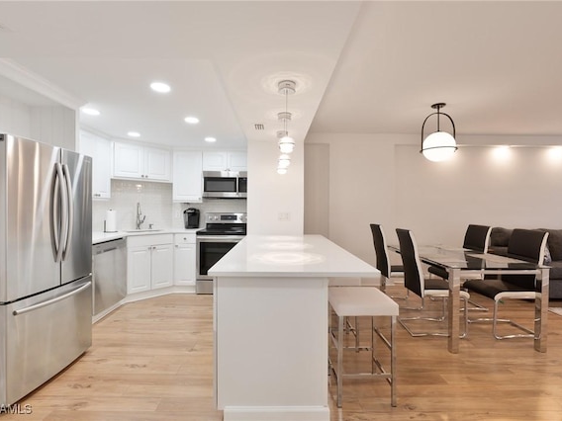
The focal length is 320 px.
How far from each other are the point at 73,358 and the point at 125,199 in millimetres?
2862

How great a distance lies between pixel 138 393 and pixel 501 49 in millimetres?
3364

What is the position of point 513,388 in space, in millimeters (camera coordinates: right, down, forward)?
(1538, 1184, 2128)

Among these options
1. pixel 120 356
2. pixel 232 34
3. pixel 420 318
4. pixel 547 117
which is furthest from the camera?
pixel 547 117

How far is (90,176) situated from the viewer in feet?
8.68

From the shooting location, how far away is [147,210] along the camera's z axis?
16.8ft

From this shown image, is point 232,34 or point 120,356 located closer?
point 232,34

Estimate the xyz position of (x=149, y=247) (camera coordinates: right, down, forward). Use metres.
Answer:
(-1.79, 0.51, 4.37)

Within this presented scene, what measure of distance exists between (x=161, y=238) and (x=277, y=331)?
3229mm

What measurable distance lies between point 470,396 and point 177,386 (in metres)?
1.89

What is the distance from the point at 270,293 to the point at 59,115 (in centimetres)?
266

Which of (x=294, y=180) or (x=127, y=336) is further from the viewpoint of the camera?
(x=294, y=180)

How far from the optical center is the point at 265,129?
11.5ft

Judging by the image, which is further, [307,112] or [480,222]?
[480,222]

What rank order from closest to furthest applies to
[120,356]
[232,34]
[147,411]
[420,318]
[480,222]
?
1. [232,34]
2. [147,411]
3. [120,356]
4. [420,318]
5. [480,222]

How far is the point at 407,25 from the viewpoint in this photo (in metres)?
1.91

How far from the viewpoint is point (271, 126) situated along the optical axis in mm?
3347

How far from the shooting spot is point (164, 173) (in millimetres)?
5037

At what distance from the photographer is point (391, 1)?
169cm

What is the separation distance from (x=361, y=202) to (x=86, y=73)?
3800mm

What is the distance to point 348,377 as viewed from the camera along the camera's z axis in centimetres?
195

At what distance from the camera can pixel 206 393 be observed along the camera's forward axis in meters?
2.06

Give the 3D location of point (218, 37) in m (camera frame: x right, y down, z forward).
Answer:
(-0.31, -0.87, 1.60)
